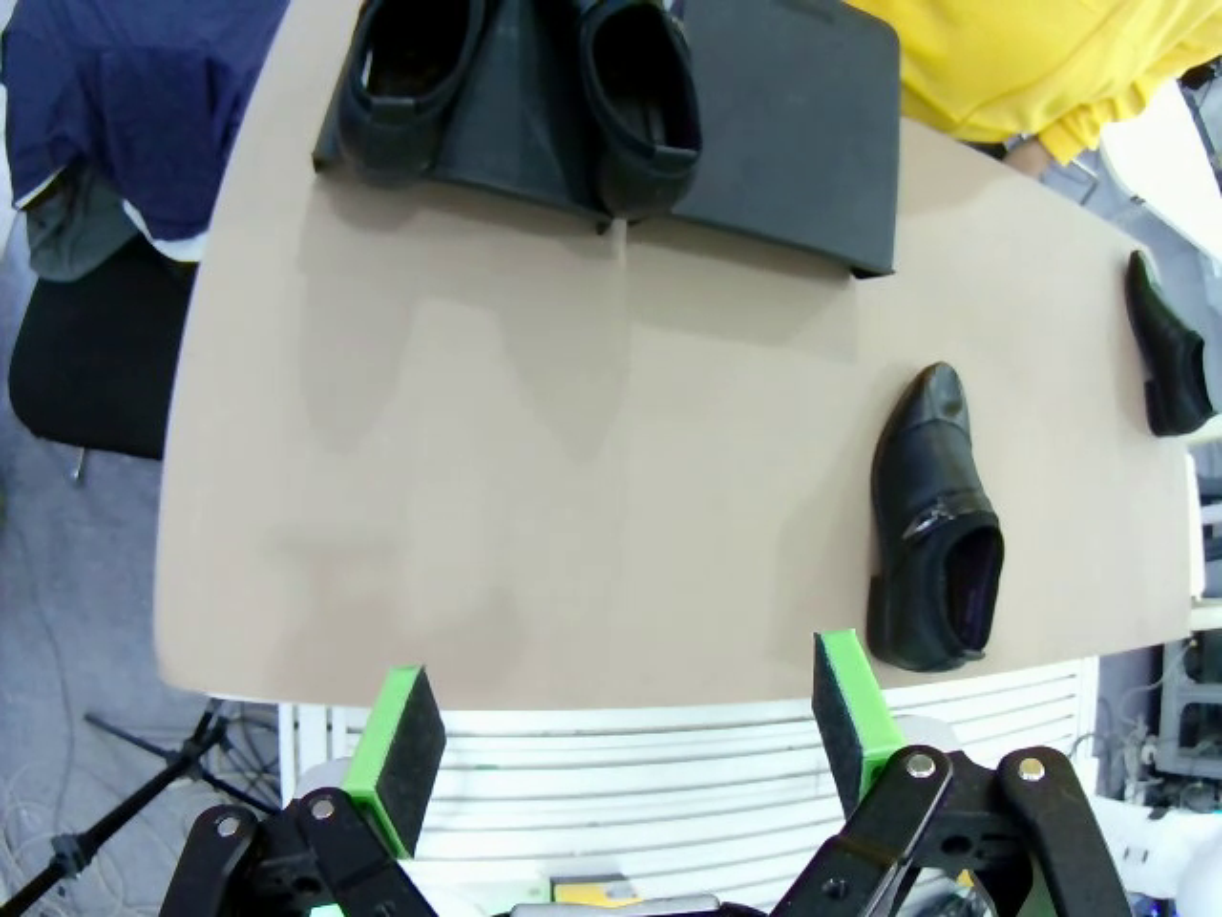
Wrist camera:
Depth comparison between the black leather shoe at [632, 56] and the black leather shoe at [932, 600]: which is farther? the black leather shoe at [932, 600]
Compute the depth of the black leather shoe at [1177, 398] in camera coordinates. 0.693 metres
